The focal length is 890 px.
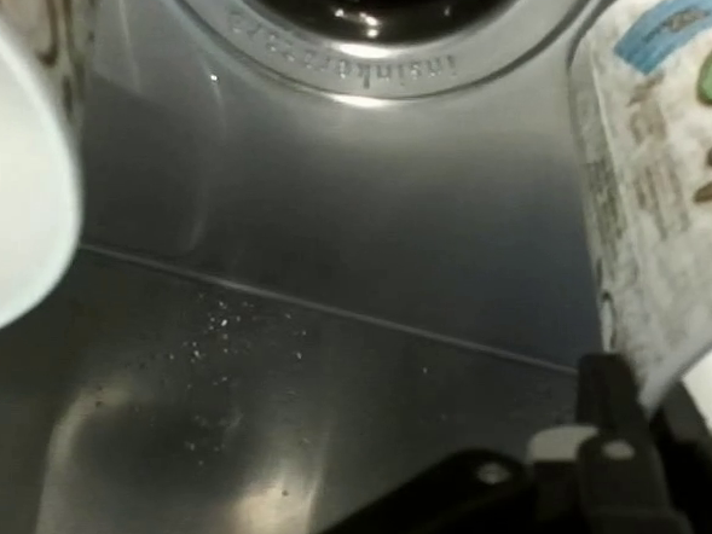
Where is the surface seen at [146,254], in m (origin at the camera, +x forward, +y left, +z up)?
(0.291, 0.065, 0.004)

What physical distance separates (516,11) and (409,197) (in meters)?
0.07

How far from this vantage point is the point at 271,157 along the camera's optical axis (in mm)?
266

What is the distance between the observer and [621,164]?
0.17 metres

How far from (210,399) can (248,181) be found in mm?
86

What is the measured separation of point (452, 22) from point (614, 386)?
12.8 centimetres

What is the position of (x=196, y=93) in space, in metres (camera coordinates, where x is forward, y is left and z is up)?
(0.254, 0.043, 0.047)

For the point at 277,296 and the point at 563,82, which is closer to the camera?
the point at 563,82

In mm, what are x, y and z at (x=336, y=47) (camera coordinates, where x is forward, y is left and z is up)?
(240, 4, 58)

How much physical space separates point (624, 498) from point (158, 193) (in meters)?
0.20

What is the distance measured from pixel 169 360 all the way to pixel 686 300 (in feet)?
0.68

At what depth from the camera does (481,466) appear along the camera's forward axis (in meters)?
0.12

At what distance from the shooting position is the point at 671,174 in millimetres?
152

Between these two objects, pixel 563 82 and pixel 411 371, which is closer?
pixel 563 82

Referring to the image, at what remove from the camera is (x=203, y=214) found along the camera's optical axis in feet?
0.92

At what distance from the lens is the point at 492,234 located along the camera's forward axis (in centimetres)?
28.0

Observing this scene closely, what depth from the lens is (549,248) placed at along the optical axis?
28.1 cm

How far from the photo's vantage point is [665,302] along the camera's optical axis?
13.9 centimetres

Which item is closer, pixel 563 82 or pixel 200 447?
pixel 563 82

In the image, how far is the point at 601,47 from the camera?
0.21 metres

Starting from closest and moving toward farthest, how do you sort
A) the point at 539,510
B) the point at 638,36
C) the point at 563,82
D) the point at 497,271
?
the point at 539,510 < the point at 638,36 < the point at 563,82 < the point at 497,271

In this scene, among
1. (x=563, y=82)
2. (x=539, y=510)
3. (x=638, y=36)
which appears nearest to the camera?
(x=539, y=510)
